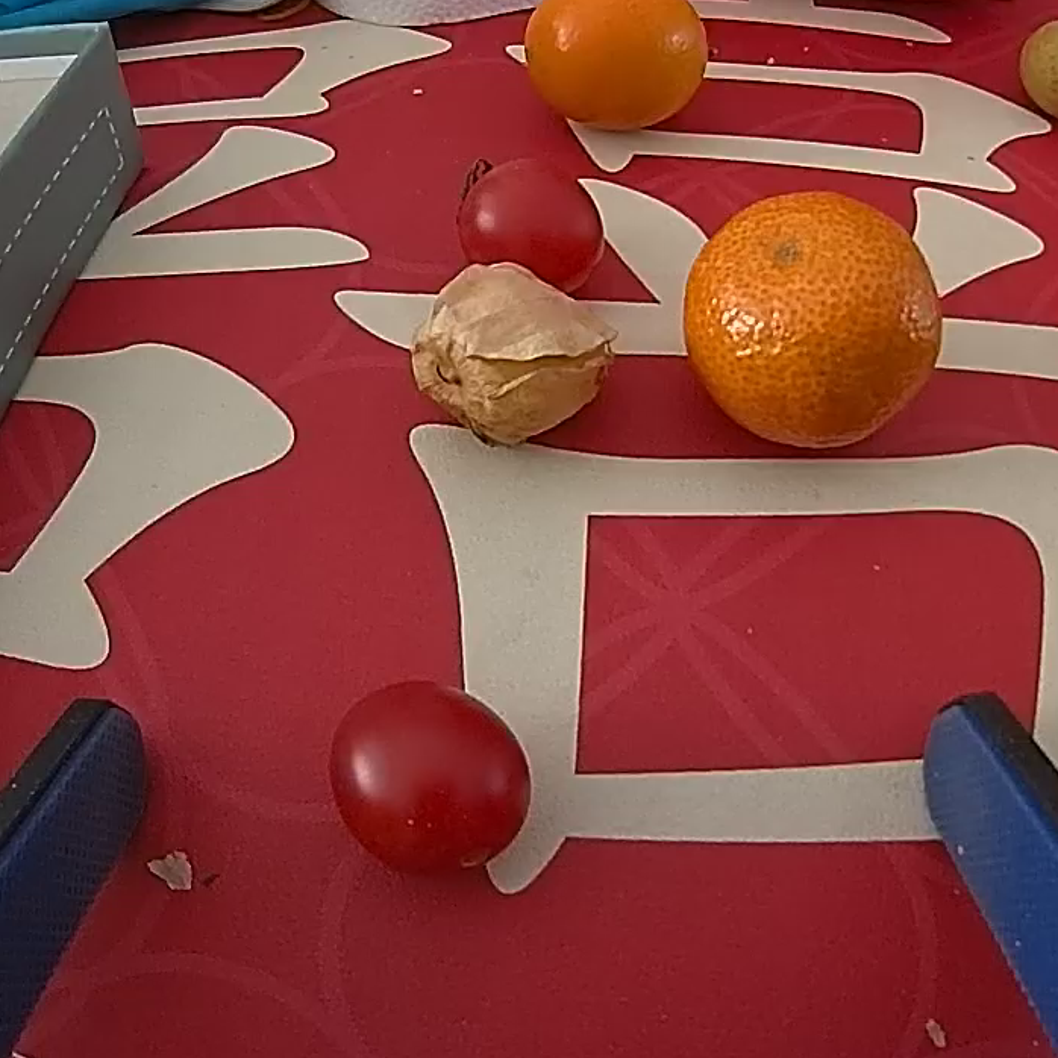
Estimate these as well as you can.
* **the cherry tomato at 423,769 physical width:** 0.022 m
* **the cherry tomato at 423,769 depth (from camera):** 0.094 m
